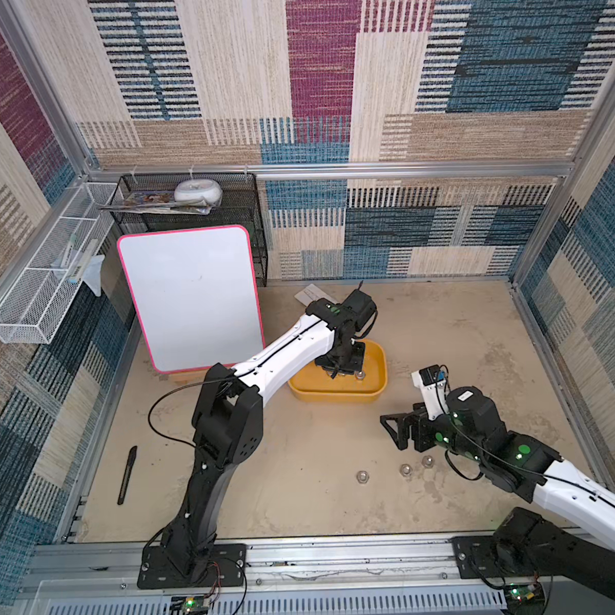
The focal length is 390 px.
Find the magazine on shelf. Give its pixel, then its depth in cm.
(150, 201), 93.4 cm
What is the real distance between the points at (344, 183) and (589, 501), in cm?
82.3
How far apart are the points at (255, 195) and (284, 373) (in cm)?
57.4
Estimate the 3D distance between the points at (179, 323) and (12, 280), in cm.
32.0
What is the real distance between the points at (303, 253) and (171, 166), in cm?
42.8
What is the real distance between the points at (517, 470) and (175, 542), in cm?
54.6
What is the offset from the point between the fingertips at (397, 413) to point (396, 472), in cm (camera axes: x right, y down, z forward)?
1.2, 14.6, 6.6
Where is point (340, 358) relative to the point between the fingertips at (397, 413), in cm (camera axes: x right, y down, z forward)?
-11.8, -11.4, -2.2
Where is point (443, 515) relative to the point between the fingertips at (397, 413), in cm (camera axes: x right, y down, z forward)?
9.9, 21.7, 1.7
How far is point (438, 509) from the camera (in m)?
0.817
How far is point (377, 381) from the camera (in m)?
1.001
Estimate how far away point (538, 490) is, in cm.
52.8
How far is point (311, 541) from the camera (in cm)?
78.1
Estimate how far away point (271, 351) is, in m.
0.587
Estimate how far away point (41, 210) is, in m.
0.813
